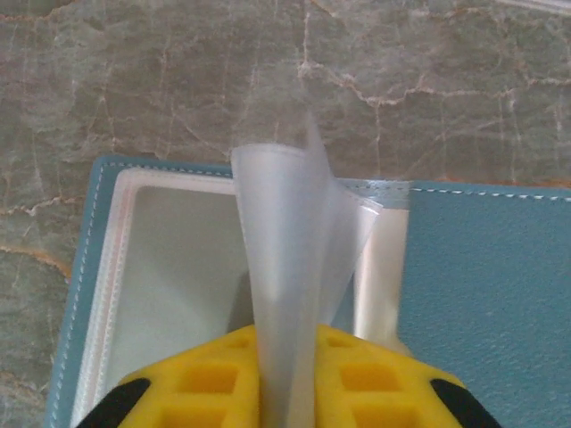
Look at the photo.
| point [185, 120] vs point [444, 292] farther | point [185, 120] |
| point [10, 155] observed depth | 12.9 centimeters |
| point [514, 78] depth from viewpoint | 10.2 centimeters |
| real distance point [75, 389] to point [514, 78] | 16.7 centimeters |
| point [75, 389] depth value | 11.1 centimeters |
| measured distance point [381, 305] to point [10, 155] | 14.2 centimeters |
